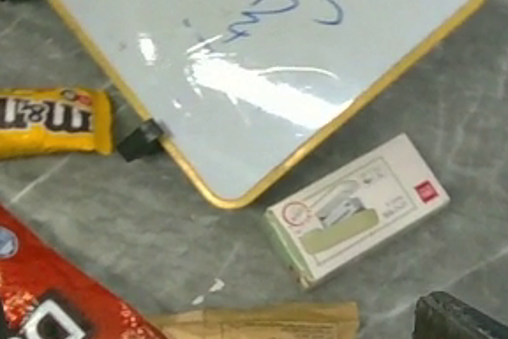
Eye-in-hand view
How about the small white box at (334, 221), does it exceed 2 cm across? yes
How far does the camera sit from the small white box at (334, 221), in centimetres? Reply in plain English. The distance from the camera to the small white box at (334, 221) is 43.0 cm.
